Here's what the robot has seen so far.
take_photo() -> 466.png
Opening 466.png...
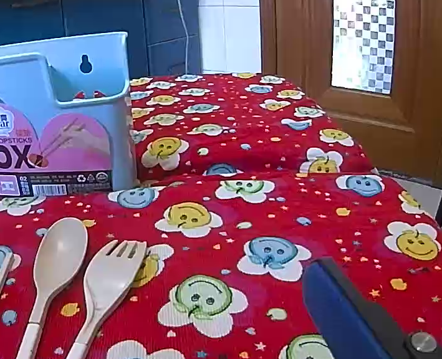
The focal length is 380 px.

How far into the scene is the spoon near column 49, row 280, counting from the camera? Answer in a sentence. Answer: I'd say 171 mm.
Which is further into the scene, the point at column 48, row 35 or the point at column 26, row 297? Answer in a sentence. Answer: The point at column 48, row 35, it's more distant.
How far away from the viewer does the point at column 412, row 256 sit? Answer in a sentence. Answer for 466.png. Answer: The camera is 195 mm from the point at column 412, row 256.
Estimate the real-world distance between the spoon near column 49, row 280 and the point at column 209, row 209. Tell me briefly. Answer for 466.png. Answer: About 111 mm, straight-line.
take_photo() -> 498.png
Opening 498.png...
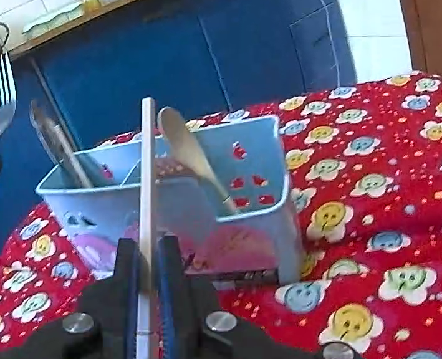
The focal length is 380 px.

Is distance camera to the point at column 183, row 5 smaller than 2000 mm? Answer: Yes
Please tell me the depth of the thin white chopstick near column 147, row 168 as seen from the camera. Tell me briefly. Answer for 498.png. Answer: Looks like 145 mm.
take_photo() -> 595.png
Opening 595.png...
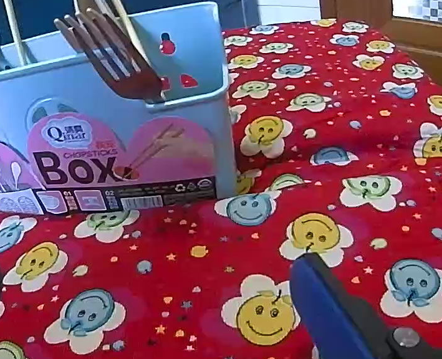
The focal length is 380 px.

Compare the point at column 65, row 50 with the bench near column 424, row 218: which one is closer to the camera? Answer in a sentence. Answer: It's the bench near column 424, row 218.
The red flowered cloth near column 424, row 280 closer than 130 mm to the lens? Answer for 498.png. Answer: No
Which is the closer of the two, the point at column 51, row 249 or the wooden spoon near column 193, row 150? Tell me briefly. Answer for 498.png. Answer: Should be the wooden spoon near column 193, row 150.
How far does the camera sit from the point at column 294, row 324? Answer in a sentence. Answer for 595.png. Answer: The depth is 158 mm.
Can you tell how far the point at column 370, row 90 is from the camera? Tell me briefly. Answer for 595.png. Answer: 315 mm from the camera.
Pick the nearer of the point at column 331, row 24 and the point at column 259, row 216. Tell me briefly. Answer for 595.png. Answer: The point at column 259, row 216, I think.
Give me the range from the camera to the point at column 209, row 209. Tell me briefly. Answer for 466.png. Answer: Roughly 245 mm.
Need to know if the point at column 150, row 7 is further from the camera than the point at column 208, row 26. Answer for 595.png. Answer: Yes
